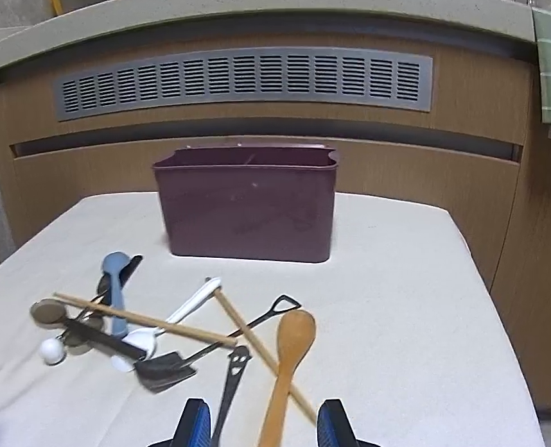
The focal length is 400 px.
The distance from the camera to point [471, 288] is 14.4 in.
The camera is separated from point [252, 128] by 22.9 in.
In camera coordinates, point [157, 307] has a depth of 13.6 in.
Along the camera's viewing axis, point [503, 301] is 23.7 in out.
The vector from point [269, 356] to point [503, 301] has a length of 20.4 in.
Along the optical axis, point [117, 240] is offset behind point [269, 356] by 8.0 in.
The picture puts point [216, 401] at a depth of 9.6 in.
